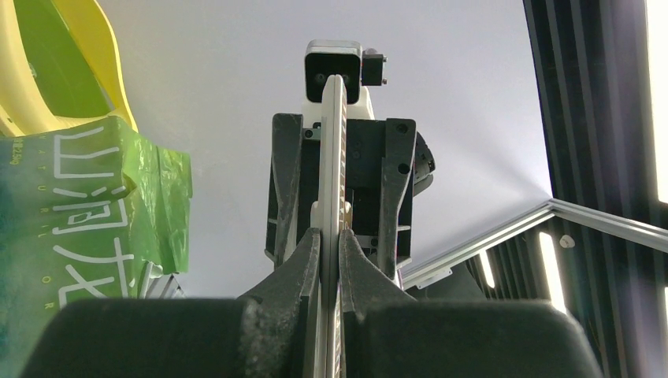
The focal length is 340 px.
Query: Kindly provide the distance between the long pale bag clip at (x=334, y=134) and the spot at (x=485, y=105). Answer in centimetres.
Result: 72.9 centimetres
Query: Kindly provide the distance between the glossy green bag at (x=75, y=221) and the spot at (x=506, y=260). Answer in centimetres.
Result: 387.3 centimetres
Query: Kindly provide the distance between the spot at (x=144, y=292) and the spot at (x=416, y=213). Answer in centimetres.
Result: 66.7 centimetres
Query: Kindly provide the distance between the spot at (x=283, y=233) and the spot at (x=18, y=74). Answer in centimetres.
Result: 34.5 centimetres
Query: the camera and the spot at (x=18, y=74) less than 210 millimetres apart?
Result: Nope
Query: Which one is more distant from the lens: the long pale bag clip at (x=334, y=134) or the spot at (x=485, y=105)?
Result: The spot at (x=485, y=105)
